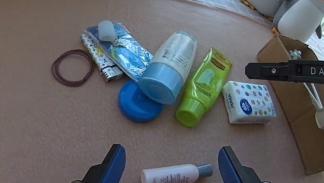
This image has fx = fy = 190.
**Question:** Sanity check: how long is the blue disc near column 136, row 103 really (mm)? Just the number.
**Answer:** 47

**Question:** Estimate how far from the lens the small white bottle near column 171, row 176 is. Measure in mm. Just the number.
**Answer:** 164

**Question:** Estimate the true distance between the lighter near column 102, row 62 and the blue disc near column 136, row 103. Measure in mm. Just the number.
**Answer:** 67

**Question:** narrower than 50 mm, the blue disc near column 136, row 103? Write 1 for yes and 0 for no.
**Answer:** 1

